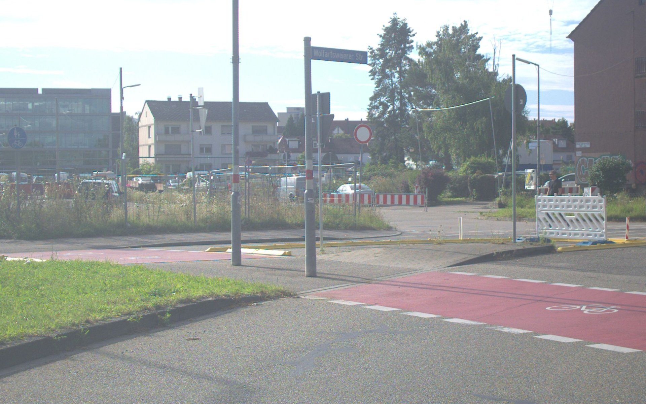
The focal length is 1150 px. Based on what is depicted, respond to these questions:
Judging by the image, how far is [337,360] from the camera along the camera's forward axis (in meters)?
9.72

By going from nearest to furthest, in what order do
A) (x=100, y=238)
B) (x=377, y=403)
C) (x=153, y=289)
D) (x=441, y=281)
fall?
1. (x=377, y=403)
2. (x=153, y=289)
3. (x=441, y=281)
4. (x=100, y=238)

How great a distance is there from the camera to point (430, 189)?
68.8 metres

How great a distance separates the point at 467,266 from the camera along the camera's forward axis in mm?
19619

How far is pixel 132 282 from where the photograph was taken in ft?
48.8

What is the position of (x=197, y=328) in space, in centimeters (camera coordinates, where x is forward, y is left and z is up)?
(1167, 125, -131)

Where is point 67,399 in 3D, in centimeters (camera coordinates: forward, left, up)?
(798, 175, -139)

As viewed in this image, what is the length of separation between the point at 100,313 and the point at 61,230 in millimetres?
17973

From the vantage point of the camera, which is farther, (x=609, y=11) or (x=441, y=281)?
(x=609, y=11)

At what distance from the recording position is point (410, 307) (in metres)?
13.5

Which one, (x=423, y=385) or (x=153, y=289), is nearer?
(x=423, y=385)

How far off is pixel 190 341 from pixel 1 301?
302 cm

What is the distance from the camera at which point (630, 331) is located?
38.4 ft

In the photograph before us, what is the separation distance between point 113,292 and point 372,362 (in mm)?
4990

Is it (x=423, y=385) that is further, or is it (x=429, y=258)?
(x=429, y=258)

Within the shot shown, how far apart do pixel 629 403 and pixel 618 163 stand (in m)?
51.4

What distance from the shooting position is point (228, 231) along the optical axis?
30.0 meters

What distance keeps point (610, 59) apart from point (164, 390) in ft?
193

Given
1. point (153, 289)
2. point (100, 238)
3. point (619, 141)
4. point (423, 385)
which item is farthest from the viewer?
point (619, 141)

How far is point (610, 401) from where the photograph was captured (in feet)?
26.3

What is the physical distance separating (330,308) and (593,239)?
13308mm

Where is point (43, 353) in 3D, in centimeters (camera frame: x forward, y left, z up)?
(953, 229, -127)

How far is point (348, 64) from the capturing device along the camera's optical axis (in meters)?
17.8
